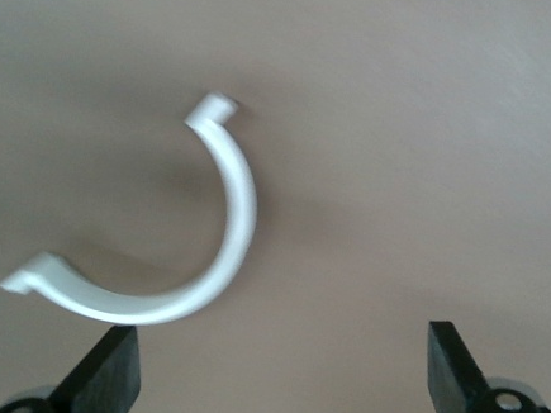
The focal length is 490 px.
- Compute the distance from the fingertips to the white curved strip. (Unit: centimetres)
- around 24.0 cm
